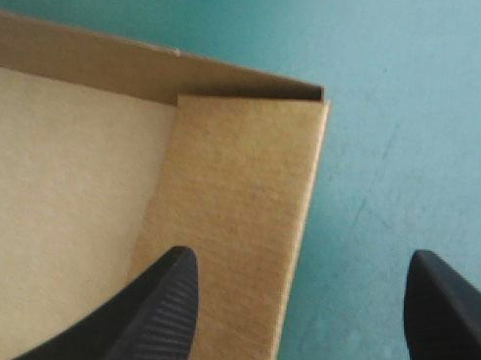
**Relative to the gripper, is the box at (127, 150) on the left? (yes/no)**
Yes

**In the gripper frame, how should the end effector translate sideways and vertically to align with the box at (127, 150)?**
Left: 10.3 centimetres and down: 2.8 centimetres

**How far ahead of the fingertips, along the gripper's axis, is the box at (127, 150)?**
17.2 centimetres

